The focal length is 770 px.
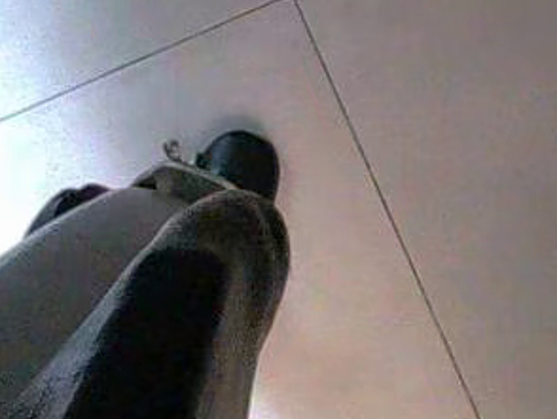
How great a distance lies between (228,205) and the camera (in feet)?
0.315

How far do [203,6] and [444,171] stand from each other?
24.0cm

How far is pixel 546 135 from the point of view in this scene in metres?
0.629

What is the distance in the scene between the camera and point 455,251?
2.125ft

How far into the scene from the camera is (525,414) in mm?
676

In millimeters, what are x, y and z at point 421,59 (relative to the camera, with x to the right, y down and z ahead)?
(119, -124, 621)

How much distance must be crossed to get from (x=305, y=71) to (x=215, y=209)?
1.780ft

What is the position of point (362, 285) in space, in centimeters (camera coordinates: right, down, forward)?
(7.3, 6.4, 65.6)

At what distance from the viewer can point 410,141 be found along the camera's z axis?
2.074 ft

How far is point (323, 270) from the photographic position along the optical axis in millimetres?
654

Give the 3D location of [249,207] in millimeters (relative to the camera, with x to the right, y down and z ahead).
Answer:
(-4, 0, 99)

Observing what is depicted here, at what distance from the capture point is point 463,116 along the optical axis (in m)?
0.628

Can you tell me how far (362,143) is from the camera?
0.633 meters

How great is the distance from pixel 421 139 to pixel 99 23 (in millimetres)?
278

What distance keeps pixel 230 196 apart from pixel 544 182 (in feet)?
1.915

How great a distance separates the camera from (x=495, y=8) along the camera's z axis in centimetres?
61.3

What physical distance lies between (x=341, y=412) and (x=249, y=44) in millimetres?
325

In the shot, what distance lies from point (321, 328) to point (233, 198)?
0.575m
